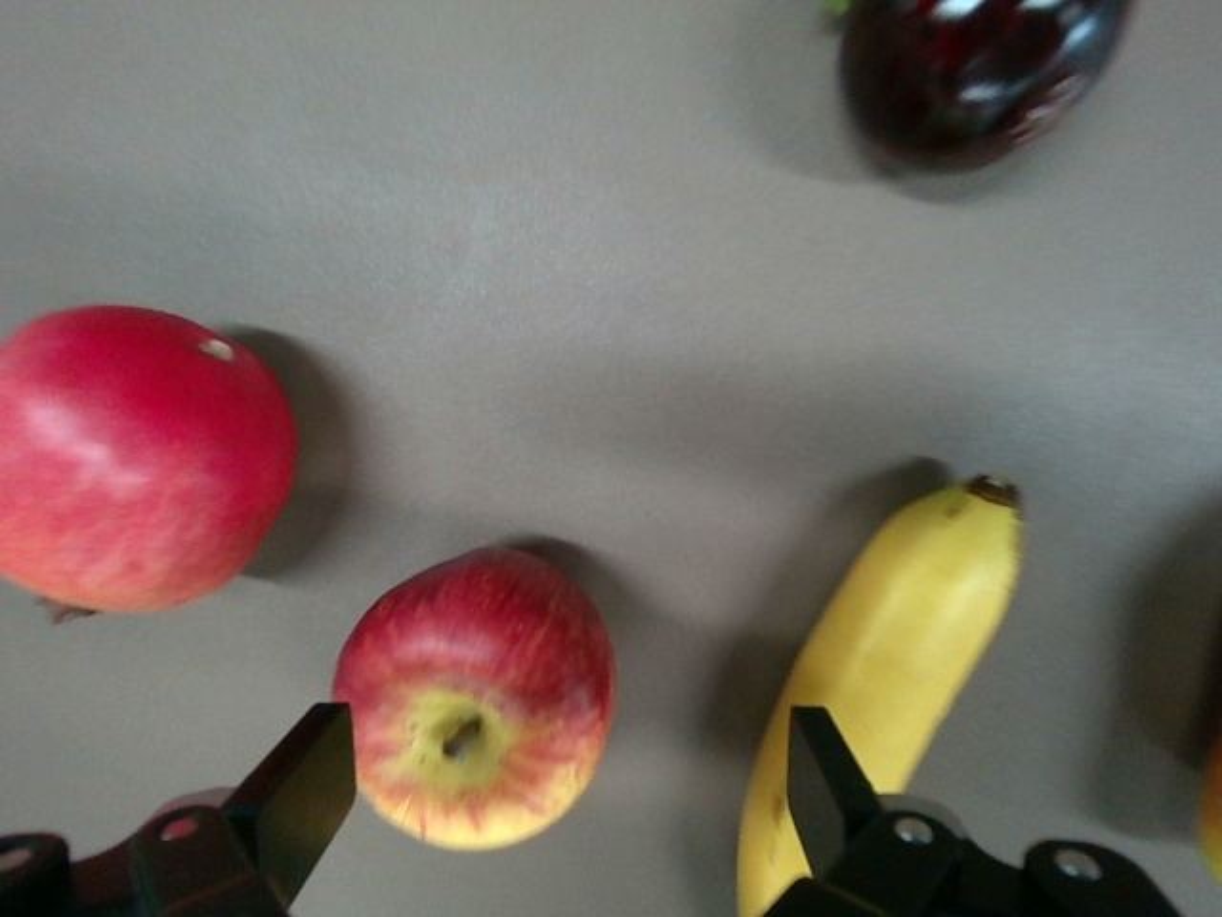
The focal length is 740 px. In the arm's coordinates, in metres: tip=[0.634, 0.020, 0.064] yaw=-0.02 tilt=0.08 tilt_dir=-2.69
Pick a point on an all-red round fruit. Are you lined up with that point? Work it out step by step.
All-red round fruit: pixel (134, 461)
Spot straight below the gripper: (576, 724)
Error right in the image ≈ -0.096 m
Error up in the image ≈ 0.065 m
Image right, in the arm's axes = (cos(yaw), sin(yaw)) = (cos(-0.02), sin(-0.02)) = (1.000, -0.020)
Image up, in the arm's axes = (-sin(yaw), cos(yaw)) = (0.020, 1.000)
Move = error right × image right + error up × image up = -0.096 × (1.000, -0.020) + 0.065 × (0.020, 1.000) = (-0.095, 0.067) m
Goal = tip + move = (0.634, 0.020) + (-0.095, 0.067) = (0.539, 0.087) m
Length of the move = √((-0.095)² + 0.067²) = 0.116 m
Lined up (within 0.02 m)? 0.116 ≥ 0.02, so no
